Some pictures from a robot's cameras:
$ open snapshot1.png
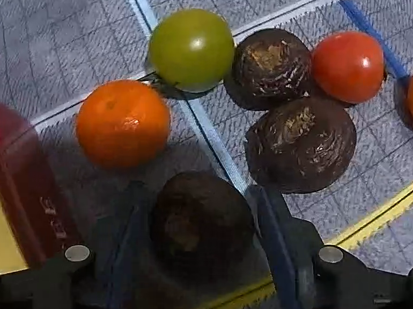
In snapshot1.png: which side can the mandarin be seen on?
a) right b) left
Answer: b
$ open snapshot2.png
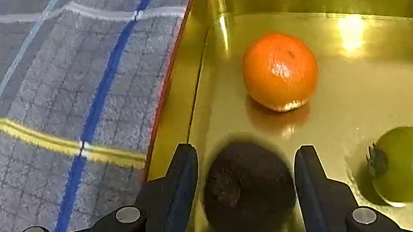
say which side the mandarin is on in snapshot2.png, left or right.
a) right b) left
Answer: a
